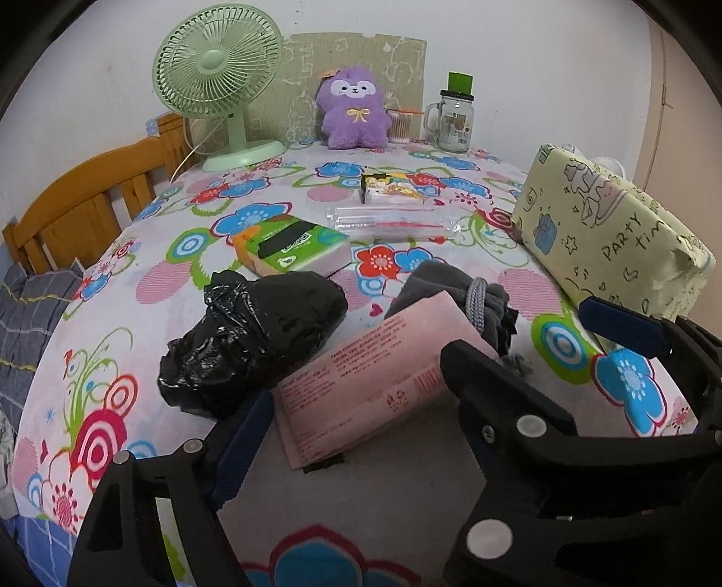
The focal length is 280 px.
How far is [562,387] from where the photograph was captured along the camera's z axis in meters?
0.124

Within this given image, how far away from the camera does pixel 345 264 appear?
18.7cm

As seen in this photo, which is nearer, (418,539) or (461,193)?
(418,539)

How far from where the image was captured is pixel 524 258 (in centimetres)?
21.1

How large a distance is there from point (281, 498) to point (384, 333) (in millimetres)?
80

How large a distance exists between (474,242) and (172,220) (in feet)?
1.087

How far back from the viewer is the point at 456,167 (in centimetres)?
40.1

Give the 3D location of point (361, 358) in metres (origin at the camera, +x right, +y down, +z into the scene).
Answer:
(-0.001, 0.017, 0.108)

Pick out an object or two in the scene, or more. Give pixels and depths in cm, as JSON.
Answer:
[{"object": "pink packet", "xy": [377, 377], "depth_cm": 10.3}]

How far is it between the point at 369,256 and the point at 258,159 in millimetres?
374

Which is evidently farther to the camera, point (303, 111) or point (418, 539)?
point (303, 111)

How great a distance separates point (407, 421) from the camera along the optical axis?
0.379 ft

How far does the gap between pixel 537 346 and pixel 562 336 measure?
1.09 inches

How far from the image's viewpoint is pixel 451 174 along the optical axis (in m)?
0.367

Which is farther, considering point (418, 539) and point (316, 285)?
point (316, 285)

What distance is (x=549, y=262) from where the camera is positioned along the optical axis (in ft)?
0.619

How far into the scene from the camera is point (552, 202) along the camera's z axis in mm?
171

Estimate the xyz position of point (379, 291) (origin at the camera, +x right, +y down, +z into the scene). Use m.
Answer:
(0.010, -0.015, 0.175)
